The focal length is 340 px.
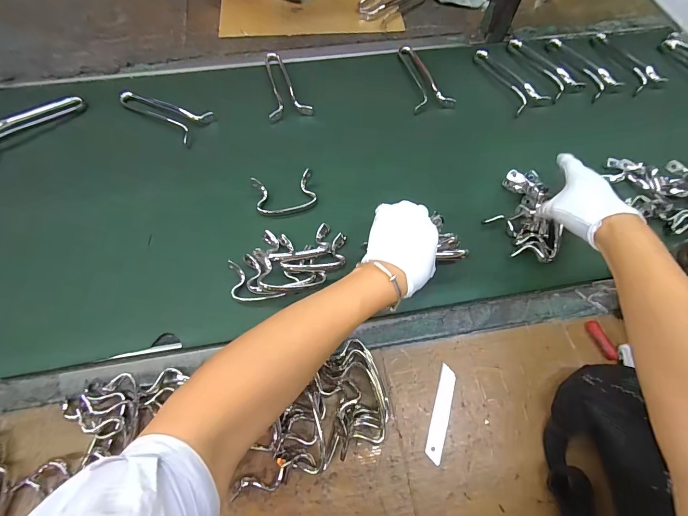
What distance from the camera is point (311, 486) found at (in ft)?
1.191

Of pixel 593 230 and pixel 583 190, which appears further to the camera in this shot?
pixel 583 190

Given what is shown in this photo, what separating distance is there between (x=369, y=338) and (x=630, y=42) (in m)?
0.824

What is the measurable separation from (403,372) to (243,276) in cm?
23.3

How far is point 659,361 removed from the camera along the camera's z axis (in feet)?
0.914

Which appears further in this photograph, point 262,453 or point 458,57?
point 458,57

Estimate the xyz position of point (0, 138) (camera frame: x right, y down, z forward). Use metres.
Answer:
(-0.528, -0.183, 0.524)

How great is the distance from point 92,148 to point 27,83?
166 mm

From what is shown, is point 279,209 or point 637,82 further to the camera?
point 637,82

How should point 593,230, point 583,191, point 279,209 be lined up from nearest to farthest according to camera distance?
point 593,230 < point 583,191 < point 279,209

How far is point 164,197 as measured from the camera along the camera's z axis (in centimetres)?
71.2

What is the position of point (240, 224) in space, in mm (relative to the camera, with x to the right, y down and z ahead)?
(-255, -82, 834)

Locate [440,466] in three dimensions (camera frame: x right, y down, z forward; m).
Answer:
(0.106, 0.228, 0.373)

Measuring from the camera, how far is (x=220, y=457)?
0.247 metres

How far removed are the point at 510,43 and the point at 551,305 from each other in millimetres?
527

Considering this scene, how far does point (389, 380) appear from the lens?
0.408 m

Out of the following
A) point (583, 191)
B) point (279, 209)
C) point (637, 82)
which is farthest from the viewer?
point (637, 82)

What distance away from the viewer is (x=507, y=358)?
42.5 cm

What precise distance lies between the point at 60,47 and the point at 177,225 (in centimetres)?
36.6

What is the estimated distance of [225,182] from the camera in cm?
78.0

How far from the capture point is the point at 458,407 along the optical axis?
398 mm

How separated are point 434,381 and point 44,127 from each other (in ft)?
2.369

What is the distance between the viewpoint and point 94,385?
0.386 meters
